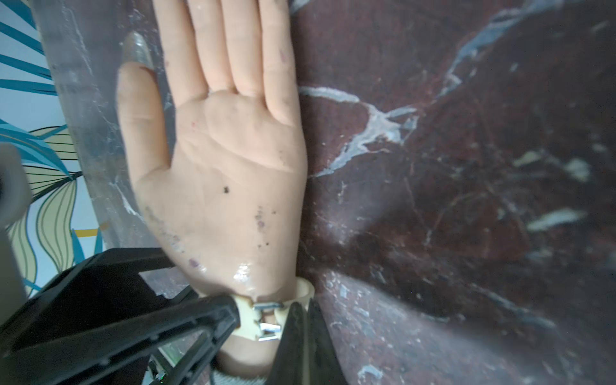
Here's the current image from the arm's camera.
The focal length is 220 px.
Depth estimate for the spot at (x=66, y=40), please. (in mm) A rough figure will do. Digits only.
280

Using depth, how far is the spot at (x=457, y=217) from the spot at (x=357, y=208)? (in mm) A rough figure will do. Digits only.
37

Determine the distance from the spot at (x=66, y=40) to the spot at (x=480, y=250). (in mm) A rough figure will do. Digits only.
466

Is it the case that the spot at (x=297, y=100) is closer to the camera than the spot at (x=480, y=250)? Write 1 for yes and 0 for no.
0

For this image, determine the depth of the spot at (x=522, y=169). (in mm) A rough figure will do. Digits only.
63

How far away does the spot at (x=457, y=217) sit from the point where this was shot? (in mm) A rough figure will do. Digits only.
76

